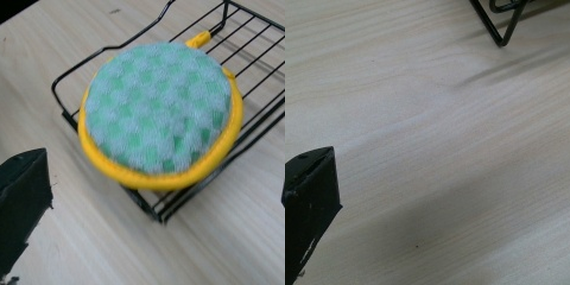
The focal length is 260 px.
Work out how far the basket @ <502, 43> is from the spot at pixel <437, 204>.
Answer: around 11.2 centimetres
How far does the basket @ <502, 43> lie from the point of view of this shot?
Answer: around 16.6 centimetres
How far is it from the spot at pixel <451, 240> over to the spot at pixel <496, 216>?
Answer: around 2.7 centimetres
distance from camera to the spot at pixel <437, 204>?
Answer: around 13.8 centimetres
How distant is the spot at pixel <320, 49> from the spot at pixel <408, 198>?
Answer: around 11.0 centimetres
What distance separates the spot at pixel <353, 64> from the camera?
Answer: around 16.2 centimetres
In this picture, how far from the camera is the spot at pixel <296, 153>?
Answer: around 14.4 centimetres
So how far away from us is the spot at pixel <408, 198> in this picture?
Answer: around 13.9 centimetres
